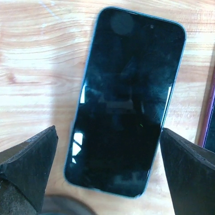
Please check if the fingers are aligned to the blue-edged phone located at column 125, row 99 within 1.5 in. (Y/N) Y
